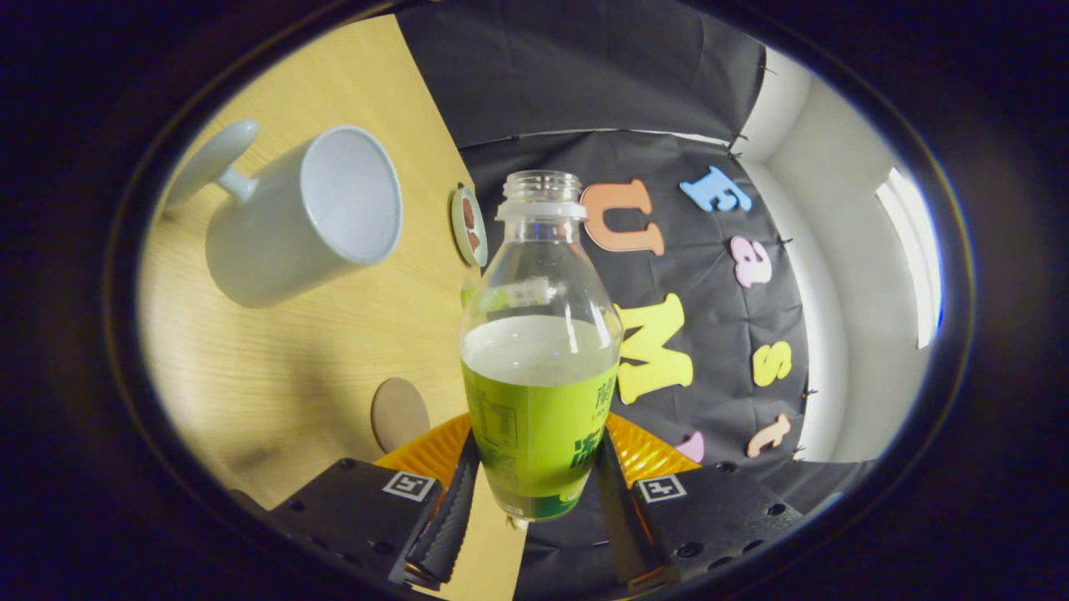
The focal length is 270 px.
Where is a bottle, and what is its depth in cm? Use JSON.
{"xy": [539, 322], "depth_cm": 8.3}
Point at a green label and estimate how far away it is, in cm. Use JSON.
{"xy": [536, 422], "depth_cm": 8.3}
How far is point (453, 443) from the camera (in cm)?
9.8
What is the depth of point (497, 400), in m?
0.08
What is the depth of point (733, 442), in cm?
68.1
